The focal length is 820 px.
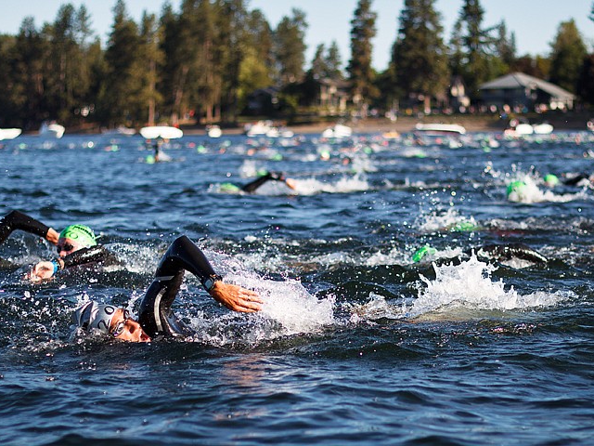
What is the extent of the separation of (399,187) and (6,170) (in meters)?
16.1

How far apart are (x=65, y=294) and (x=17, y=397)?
3563 mm

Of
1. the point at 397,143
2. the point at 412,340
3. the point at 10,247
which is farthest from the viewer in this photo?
the point at 397,143

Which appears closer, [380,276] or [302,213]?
[380,276]

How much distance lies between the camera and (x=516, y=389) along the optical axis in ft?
19.1

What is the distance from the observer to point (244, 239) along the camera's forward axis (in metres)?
13.2

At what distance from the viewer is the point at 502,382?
5993 millimetres

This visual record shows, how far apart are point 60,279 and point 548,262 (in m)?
6.26

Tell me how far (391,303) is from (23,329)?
3.76 m

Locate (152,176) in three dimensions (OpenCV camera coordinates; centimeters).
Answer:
(-501, -163, 2842)

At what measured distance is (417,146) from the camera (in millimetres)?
52527

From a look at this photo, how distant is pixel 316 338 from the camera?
23.6 feet

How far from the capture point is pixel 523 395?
5.72 metres

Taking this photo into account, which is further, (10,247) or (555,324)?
(10,247)

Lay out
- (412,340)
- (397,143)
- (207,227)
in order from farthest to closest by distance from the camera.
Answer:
(397,143) → (207,227) → (412,340)

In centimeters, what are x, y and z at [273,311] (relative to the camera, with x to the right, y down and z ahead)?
(-22, 82, 760)

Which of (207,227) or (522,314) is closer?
(522,314)

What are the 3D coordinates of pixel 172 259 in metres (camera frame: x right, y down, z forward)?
(-0.98, 0.29, 6.42)

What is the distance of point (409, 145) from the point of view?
5421cm

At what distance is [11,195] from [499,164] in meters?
20.0

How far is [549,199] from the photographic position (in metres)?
18.7

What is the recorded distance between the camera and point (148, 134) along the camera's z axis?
69.8m

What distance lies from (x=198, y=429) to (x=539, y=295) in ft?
16.1
